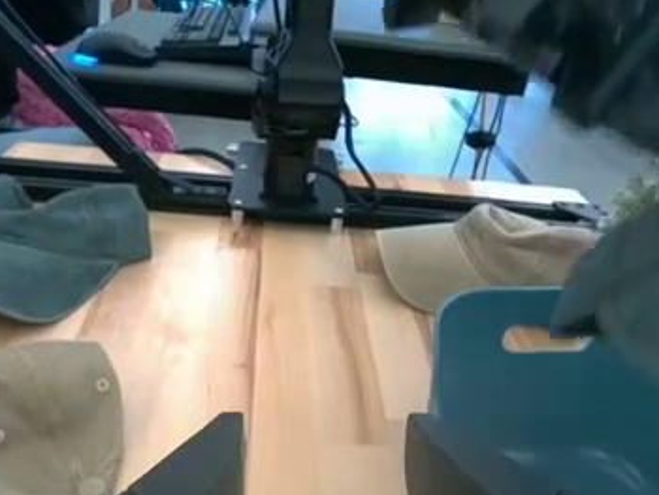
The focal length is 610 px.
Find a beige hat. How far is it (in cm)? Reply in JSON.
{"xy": [494, 249], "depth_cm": 53.5}
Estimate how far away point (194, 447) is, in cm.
8.9
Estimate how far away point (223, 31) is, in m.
1.03
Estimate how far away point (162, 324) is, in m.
0.49
